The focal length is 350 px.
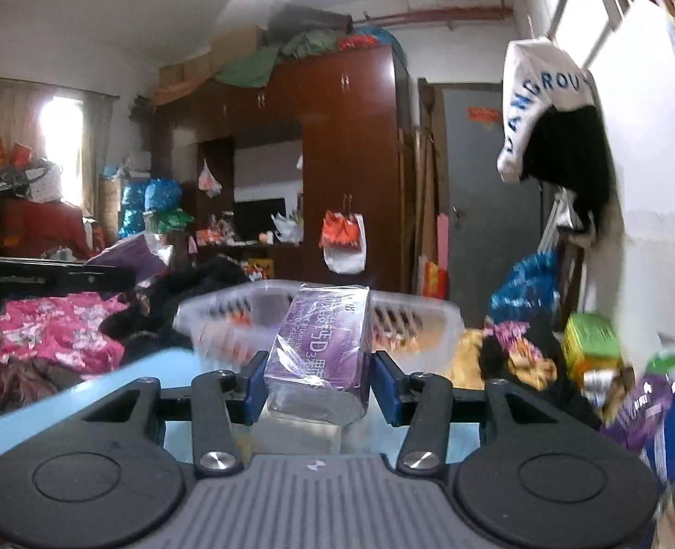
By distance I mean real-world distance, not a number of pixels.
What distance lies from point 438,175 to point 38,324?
2904 millimetres

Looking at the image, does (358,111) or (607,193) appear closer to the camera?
(607,193)

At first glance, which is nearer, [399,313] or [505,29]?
[399,313]

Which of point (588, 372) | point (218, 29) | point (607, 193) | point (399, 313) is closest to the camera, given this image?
point (399, 313)

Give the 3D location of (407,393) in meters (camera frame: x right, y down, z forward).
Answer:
(0.021, 0.035, 0.098)

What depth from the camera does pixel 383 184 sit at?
8.196ft

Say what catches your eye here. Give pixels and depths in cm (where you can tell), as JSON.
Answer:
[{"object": "clear plastic basket", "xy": [419, 333]}, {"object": "green box", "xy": [591, 342], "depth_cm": 89.6}]

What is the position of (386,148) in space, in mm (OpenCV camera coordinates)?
(369, -939, 2451)

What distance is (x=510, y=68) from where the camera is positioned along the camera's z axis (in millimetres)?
1033

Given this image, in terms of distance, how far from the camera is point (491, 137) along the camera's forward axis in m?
2.415

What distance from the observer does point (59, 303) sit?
1440 mm

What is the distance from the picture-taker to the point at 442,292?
2.650m

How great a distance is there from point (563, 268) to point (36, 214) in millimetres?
3836

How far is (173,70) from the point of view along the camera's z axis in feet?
10.384

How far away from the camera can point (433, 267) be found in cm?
263.8

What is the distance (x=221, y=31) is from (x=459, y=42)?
8.384ft

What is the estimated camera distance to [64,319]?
120.6 cm

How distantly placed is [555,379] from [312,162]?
7.660 feet
